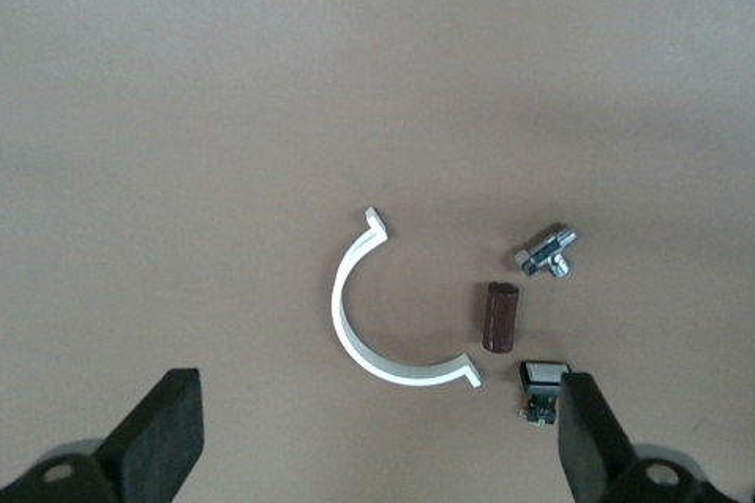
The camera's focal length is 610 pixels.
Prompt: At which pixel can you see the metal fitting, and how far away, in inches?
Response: (x=548, y=252), 22 inches

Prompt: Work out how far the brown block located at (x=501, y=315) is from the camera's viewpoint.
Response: Its depth is about 22 inches.

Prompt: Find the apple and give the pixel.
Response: I don't see the apple anywhere in the frame.

